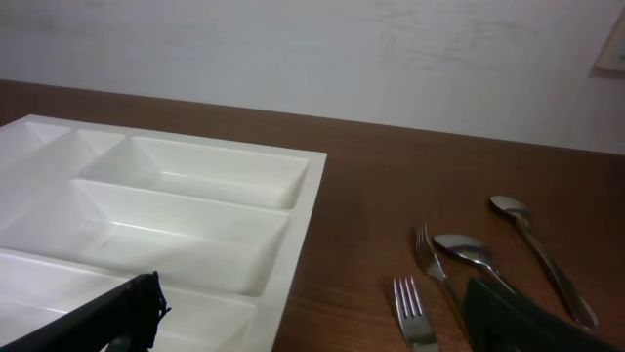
Using the camera on my hand, how far up or down is the fork seen at <420, 336> from where I point? Tell me briefly.
Answer: 15.7 cm down in the tool frame.
Is the separation between the tray seen at <131, 201> and the tool tip below 18 cm? Reply YES or NO.
Answer: NO
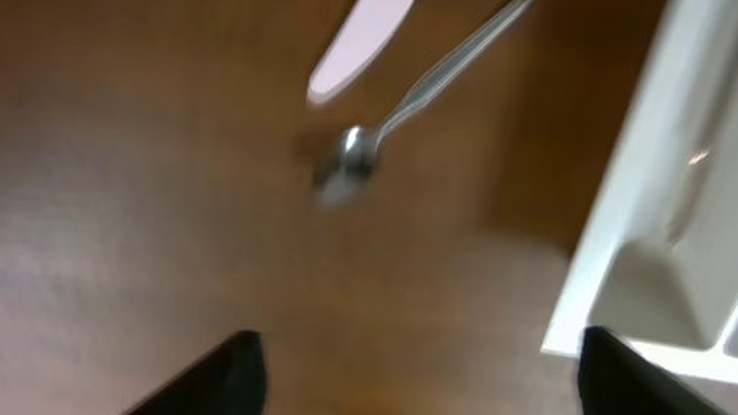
Using the camera on my hand, how far up or down is the pink knife seen at <384, 3> from where I point? Tell me briefly.
Answer: 3.8 cm up in the tool frame.
Is the separation between the spoon handle seen at <433, 83> and the tool tip below 8 cm? Reply YES or NO.
Answer: NO
